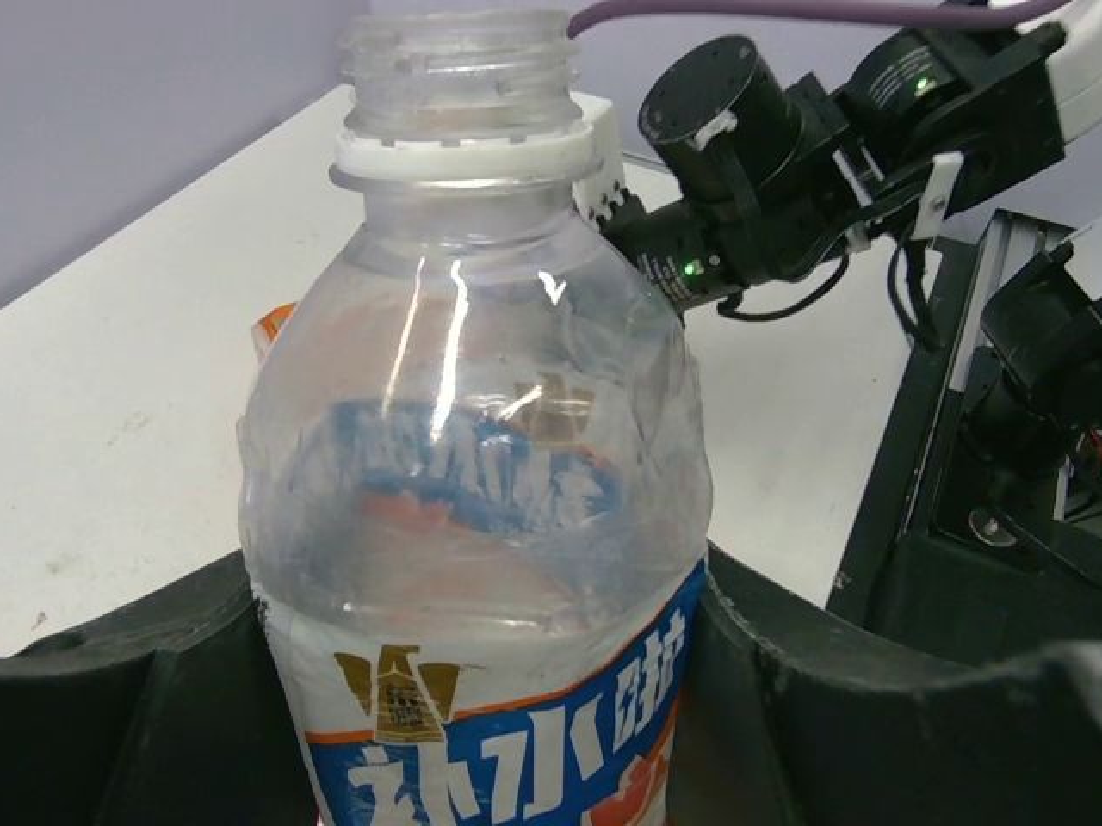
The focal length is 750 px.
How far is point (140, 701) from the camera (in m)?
0.063
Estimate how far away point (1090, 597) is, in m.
0.453
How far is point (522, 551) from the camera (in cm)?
7.9
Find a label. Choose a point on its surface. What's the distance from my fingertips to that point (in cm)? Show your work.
Where the fingertips would meet: pixel (497, 507), depth ≈ 14.9 cm
Label: pixel (469, 732), depth ≈ 8.3 cm
Ahead = object depth − fingertip depth = 8.3 − 14.9 = -6.6 cm
Right of the fingertips ≈ -0.1 cm
Down from the fingertips ≈ 1.8 cm
Total distance = √(ahead² + right² + down²) = √((-6.6)² + (-0.1)² + 1.8²) = 6.8 cm
